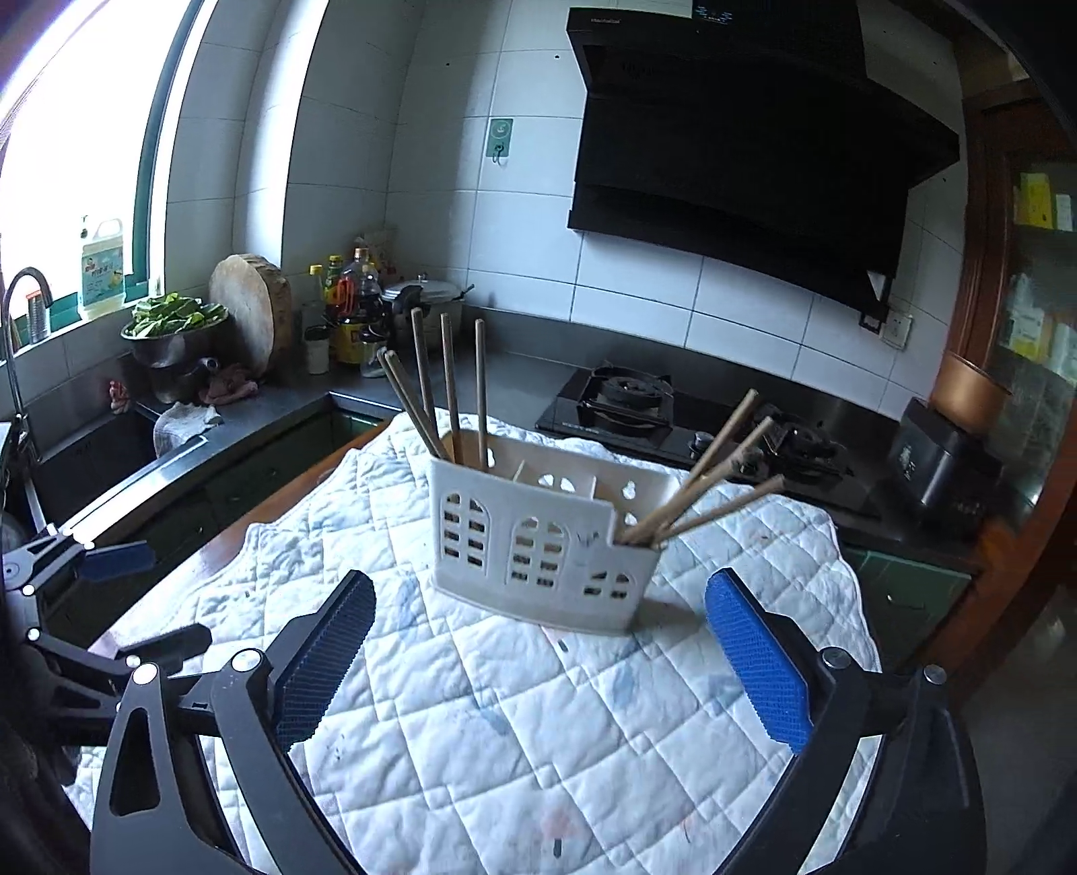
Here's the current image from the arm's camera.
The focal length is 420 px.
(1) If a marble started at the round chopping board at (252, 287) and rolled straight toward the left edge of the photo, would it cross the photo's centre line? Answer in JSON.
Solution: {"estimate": "no"}
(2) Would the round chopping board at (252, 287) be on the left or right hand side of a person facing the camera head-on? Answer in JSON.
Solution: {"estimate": "right"}
